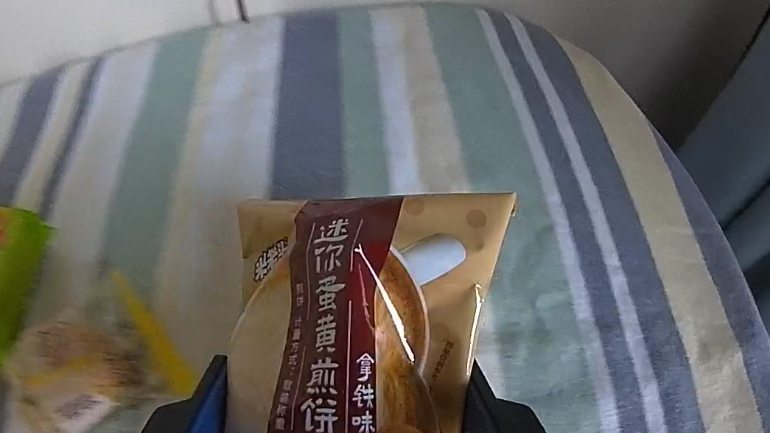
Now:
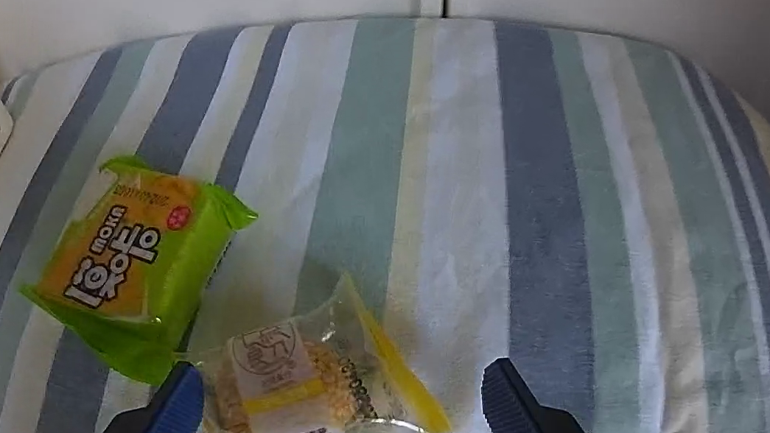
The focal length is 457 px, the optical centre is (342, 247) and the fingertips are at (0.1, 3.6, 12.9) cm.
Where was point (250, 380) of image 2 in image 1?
[38, 362]
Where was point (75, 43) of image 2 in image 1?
out of view
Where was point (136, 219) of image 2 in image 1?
out of view
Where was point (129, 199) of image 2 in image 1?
out of view
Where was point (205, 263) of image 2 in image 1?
[20, 274]
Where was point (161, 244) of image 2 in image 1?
out of view
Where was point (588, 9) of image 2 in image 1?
out of view
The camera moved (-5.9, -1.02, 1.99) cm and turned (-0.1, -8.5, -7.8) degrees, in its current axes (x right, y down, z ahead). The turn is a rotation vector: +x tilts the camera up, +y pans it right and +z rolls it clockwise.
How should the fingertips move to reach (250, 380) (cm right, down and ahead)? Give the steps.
In image 1: (38, 362)
Lens distortion: too large to triangulate
Depth by eye ≈ 11.3 cm
Right of the camera ≈ -2.4 cm
Down from the camera ≈ 3.5 cm
Offset = (right, down, depth) − fingertips = (-2.4, 3.5, 11.3) − (0.1, 3.6, 12.9) = (-2.5, -0.1, -1.6) cm
Would closing now pinch that exact spot? maybe
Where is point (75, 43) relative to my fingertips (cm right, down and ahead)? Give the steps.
In image 1: out of view, so can't triangulate
Depth by eye ≈ 23.2 cm
Right of the camera ≈ -17.0 cm
Down from the camera ≈ -13.0 cm
Offset = (right, down, depth) − fingertips = (-17.0, -13.0, 23.2) − (0.1, 3.6, 12.9) = (-17.1, -16.6, 10.3) cm
Would closing now pinch that exact spot? no
